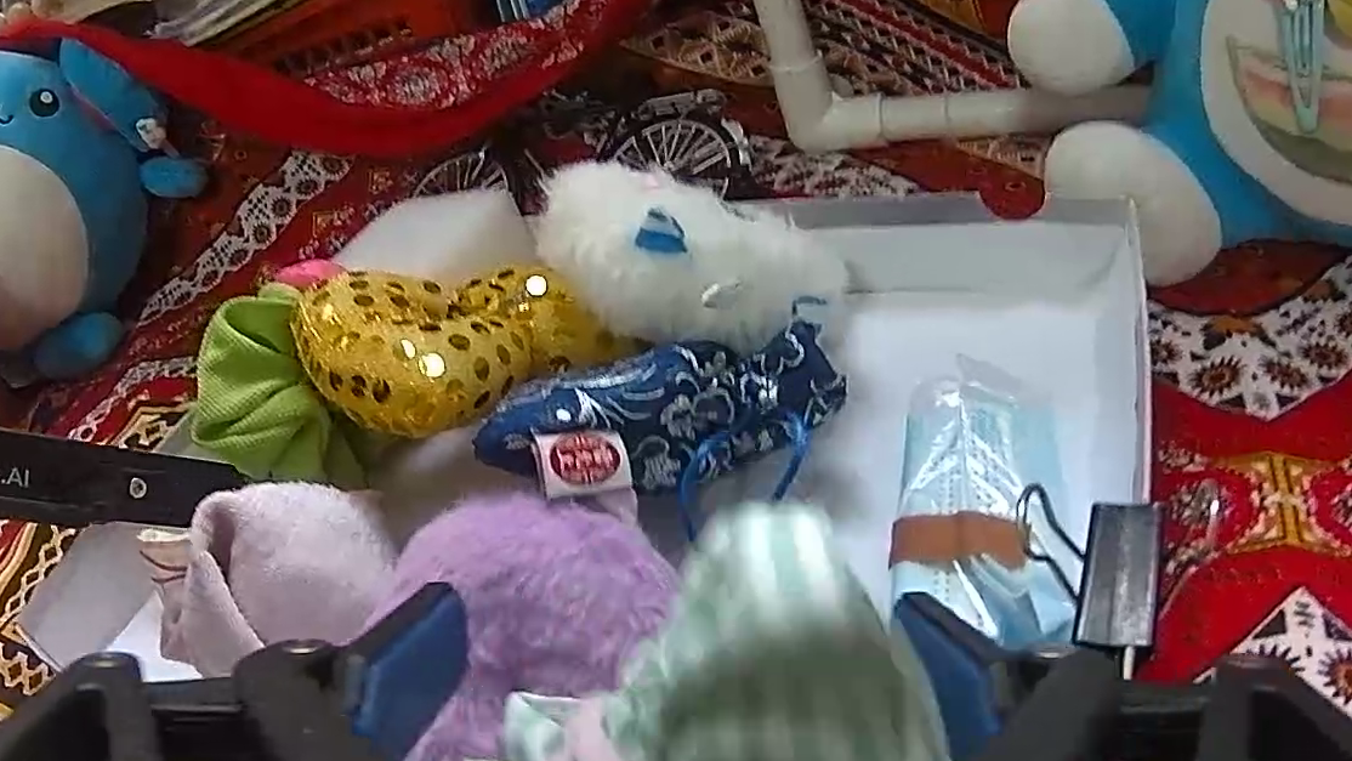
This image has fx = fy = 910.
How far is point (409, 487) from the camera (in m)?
0.27
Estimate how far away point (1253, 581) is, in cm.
16.7
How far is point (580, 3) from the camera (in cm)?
39.7
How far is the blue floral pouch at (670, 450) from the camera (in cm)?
22.2
